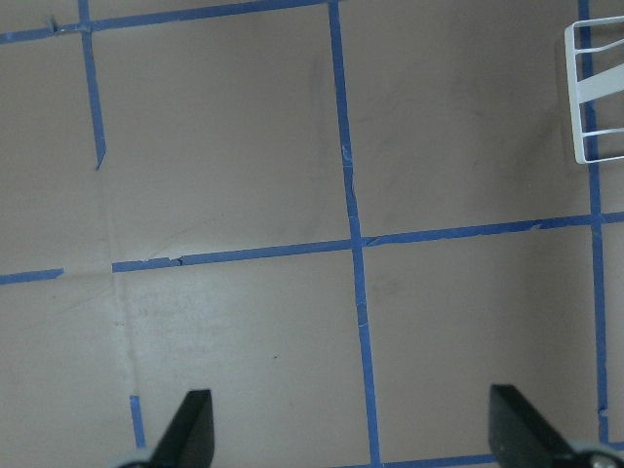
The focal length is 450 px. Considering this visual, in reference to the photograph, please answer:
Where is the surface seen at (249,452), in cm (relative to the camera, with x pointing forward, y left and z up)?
(47.8, 6.9, -23.1)

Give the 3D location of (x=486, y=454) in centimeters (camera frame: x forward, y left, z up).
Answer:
(47.2, -17.9, -23.0)

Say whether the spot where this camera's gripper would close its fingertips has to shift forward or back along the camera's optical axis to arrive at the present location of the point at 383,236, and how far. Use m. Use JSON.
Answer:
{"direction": "forward", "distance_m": 0.292}

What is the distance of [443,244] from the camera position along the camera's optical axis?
1.482 ft

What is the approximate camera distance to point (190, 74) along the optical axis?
0.442 m

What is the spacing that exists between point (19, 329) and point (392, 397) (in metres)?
0.395

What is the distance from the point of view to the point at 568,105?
0.435 metres

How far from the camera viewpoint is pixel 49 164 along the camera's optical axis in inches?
17.86

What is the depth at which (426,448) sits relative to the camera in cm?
47.3

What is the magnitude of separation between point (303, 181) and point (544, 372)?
1.026 feet

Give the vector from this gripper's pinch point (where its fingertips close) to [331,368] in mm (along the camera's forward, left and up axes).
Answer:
(307, -6, -80)

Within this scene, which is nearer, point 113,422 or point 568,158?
point 568,158

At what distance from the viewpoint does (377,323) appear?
1.513ft

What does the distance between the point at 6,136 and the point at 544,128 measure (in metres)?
0.531

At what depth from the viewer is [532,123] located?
1.436 ft

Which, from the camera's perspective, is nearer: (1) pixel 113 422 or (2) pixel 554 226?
(2) pixel 554 226

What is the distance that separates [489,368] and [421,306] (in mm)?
95

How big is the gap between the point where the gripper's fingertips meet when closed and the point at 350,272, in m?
0.298

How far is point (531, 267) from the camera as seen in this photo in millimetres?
452

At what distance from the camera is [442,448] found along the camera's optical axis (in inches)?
18.60

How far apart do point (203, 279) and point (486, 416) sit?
324mm

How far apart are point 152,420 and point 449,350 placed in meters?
0.319

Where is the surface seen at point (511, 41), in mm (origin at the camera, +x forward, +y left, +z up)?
(431, -188, 183)

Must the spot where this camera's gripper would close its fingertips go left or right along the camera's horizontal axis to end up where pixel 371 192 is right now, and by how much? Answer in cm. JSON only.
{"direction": "right", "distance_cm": 4.5}
